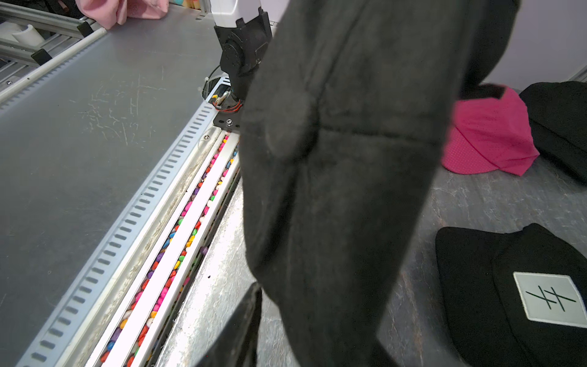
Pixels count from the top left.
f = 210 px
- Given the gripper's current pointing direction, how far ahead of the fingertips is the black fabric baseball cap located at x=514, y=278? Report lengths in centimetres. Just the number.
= 11.8
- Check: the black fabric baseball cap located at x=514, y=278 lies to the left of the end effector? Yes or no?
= no
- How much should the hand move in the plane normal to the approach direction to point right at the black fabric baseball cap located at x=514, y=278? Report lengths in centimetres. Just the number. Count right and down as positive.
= (27.4, 13.2)
